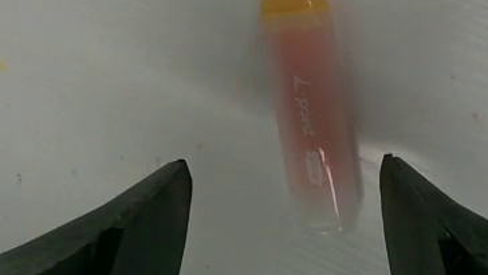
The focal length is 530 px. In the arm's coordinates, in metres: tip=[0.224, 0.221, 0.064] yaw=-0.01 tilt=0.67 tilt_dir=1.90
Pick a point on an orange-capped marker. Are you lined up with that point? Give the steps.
Orange-capped marker: pixel (317, 132)
Spot straight below the gripper: (309, 138)
Error right in the picture ≈ 0.002 m
Error up in the picture ≈ 0.002 m
Picture right, in the arm's axes = (cos(yaw), sin(yaw)) = (cos(-0.01), sin(-0.01)) = (1.000, -0.010)
Picture up, in the arm's axes = (-sin(yaw), cos(yaw)) = (0.010, 1.000)
Move = error right · picture right + error up · picture up = 0.002 · (1.000, -0.010) + 0.002 · (0.010, 1.000) = (0.002, 0.002) m
Goal = tip + move = (0.224, 0.221) + (0.002, 0.002) = (0.226, 0.223) m
Length of the move = √(0.002² + 0.002²) = 0.003 m
Lined up (within 0.02 m)? 0.003 < 0.02, so yes
